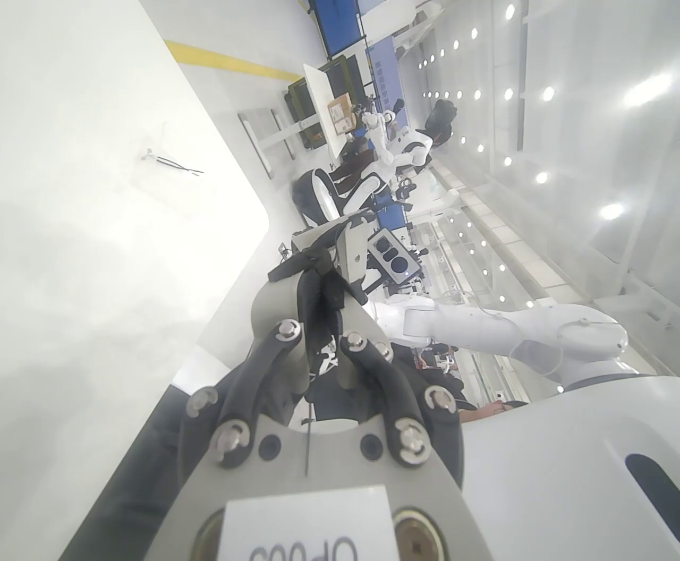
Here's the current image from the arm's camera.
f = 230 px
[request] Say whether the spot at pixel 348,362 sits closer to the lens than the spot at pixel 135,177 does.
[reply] Yes
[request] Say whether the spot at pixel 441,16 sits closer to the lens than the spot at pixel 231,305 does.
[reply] No
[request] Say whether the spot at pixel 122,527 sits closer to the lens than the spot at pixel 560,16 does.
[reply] Yes
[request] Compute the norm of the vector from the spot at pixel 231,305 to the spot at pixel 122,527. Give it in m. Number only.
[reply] 1.13
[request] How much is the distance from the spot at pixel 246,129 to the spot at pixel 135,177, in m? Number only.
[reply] 1.89
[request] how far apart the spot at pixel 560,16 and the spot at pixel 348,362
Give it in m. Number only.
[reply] 6.10
